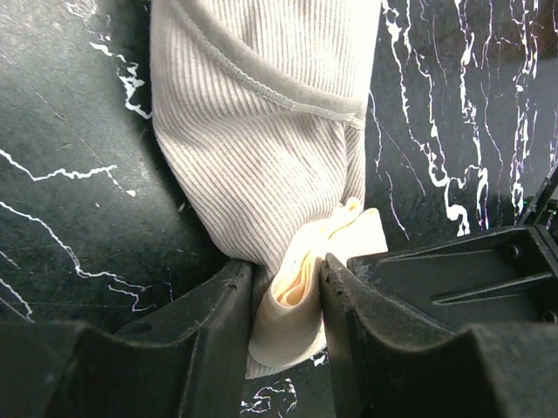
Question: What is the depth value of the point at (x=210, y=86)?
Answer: 0.112 meters.

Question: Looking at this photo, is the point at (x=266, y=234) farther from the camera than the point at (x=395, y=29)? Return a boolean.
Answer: False

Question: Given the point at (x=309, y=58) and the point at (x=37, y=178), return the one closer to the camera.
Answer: The point at (x=37, y=178).

